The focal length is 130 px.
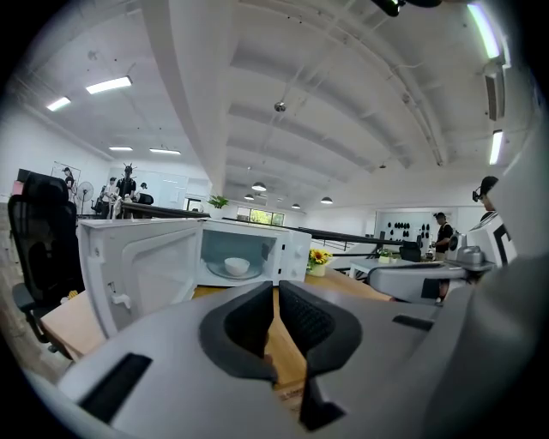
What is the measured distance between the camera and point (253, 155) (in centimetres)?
439.3

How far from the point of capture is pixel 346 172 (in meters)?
4.769

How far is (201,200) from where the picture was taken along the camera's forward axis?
15.395ft

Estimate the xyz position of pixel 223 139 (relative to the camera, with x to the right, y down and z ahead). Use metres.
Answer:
(-1.495, -2.326, 3.232)

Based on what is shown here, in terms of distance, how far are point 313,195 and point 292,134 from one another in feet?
11.665

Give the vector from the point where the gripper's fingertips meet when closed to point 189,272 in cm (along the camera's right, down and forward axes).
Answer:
(-27.3, 10.8, 23.0)

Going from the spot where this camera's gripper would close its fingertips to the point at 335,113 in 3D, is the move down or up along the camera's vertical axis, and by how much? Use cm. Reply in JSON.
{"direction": "up", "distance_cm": 246.9}

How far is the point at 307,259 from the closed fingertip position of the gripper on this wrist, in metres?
0.444

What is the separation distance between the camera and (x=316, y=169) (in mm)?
4842

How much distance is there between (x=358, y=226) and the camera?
17.789 feet

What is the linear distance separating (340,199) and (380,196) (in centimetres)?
175.7

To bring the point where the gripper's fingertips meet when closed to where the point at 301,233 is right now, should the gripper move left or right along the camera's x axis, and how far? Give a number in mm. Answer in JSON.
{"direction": "right", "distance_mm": 97}

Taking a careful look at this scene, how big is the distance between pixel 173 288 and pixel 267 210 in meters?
6.083

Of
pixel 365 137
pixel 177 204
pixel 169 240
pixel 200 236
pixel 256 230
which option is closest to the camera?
pixel 169 240

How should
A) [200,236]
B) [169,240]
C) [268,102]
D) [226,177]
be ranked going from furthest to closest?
[226,177] → [268,102] → [200,236] → [169,240]

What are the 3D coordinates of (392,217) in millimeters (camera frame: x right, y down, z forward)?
(5601, -122, 4963)

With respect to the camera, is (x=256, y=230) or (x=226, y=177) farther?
(x=226, y=177)

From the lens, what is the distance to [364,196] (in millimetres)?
4841

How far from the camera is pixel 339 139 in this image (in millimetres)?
3166

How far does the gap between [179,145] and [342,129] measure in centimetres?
482.4

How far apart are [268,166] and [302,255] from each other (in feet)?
16.671

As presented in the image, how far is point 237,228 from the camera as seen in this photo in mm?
449

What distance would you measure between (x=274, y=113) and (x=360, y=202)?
4.704 metres

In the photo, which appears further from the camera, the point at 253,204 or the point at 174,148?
the point at 253,204

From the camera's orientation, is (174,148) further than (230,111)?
Yes

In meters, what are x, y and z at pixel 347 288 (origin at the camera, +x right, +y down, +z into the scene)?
(0.373, 0.355, 0.571)

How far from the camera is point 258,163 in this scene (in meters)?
4.851
